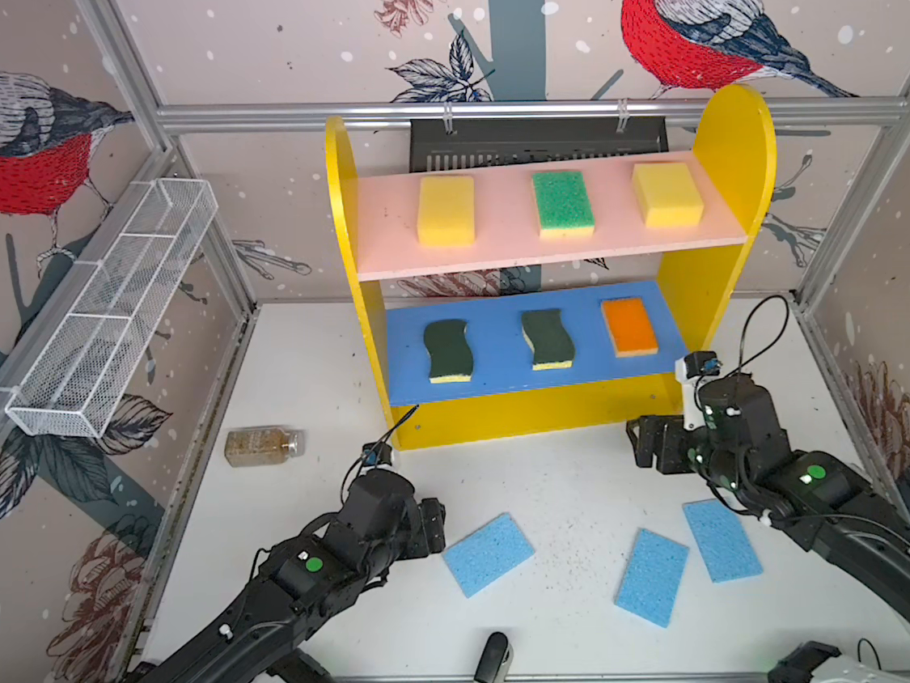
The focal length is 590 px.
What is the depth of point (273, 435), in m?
0.977
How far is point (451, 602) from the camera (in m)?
0.848
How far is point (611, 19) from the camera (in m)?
0.871
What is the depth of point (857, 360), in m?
1.107
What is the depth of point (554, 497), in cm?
94.1
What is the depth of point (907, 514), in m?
0.977
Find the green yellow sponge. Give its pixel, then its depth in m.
(564, 212), 0.739 m
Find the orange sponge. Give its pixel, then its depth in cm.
(632, 333), 96.7 cm
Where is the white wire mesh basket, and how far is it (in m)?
(73, 388), 0.708 m
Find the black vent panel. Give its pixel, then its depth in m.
(436, 146), 0.956 m
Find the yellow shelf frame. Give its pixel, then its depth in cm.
(747, 157), 68.5 cm
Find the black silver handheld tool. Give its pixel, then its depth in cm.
(492, 670), 74.5 cm
